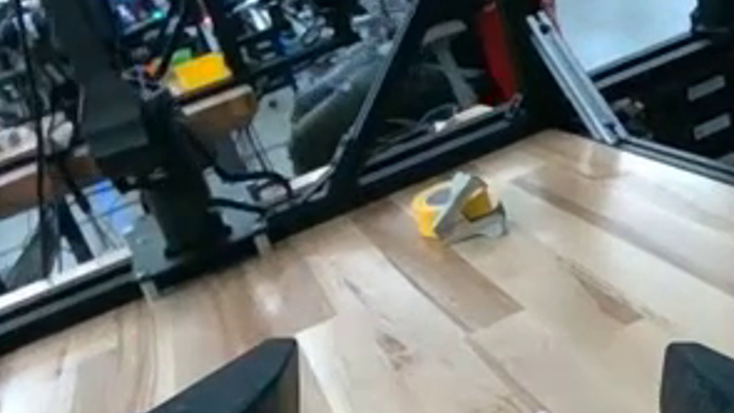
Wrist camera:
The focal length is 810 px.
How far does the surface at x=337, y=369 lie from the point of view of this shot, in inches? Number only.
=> 19.7
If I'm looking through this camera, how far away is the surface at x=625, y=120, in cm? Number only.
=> 80.8
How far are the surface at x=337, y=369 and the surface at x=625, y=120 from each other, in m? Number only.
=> 0.457
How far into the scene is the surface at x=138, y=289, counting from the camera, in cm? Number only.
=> 76.2
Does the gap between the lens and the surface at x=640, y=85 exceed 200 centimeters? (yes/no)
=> no
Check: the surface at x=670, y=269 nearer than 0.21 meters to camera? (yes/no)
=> no
